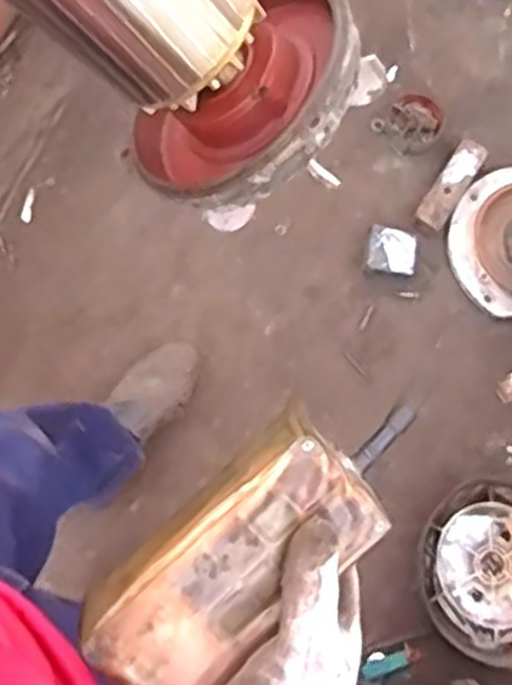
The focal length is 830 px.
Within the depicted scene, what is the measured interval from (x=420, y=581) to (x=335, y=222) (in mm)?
589

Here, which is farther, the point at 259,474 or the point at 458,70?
the point at 458,70

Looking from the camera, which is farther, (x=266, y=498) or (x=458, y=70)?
(x=458, y=70)

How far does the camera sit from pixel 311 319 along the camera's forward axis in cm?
146.0

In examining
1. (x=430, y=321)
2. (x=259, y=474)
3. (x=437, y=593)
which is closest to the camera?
(x=259, y=474)

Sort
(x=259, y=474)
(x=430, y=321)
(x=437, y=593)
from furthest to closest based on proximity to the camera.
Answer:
(x=430, y=321) → (x=437, y=593) → (x=259, y=474)

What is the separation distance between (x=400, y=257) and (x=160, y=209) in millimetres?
424

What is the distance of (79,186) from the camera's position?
1.456 metres

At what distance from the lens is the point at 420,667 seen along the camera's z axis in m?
1.321

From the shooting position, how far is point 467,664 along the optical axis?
1309 millimetres

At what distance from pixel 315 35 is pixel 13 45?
0.940 metres

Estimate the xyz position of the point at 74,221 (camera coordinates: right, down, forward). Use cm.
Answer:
(-31.3, -21.5, 145.7)

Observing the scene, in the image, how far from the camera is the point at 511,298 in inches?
55.54

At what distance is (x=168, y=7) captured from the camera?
0.537 metres

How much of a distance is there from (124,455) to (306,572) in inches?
31.36

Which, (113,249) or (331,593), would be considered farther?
(113,249)

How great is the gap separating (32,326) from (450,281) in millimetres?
714

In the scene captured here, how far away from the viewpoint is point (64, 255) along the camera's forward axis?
57.45 inches

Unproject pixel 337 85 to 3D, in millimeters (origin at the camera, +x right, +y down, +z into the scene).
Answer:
(59, -189, 590)

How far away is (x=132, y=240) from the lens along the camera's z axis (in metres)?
1.458

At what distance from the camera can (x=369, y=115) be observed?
57.25 inches

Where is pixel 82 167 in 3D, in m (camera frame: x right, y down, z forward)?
(-0.302, -0.309, 1.456)

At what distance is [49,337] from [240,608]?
3.372ft
